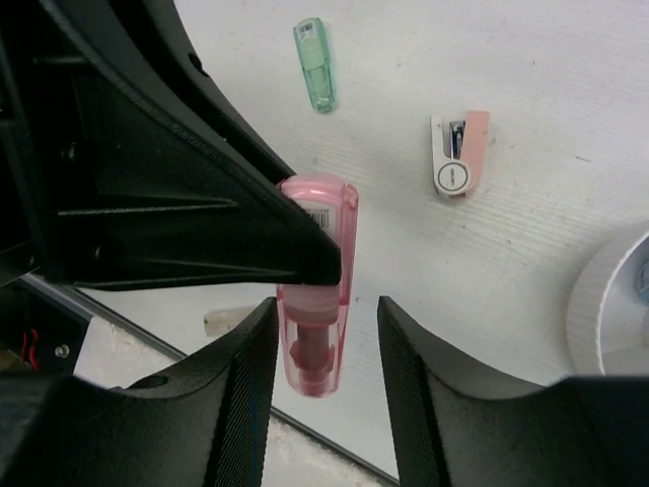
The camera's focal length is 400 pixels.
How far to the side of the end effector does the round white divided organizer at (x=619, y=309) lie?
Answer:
Just about 7.2 in to the right.
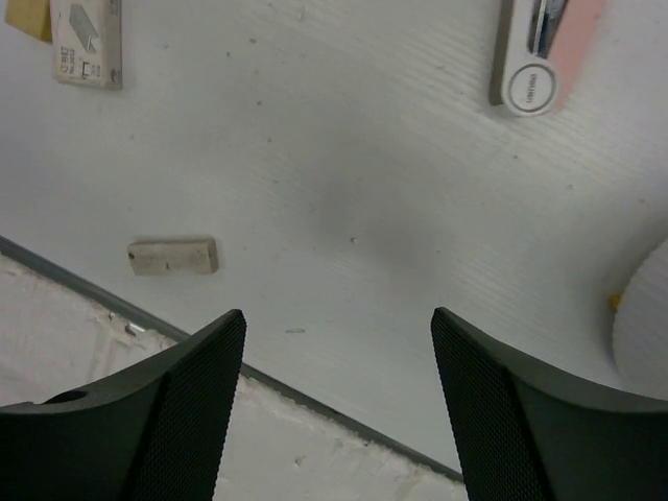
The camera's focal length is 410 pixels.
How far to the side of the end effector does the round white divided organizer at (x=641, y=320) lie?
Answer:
Just about 5.7 in to the right.
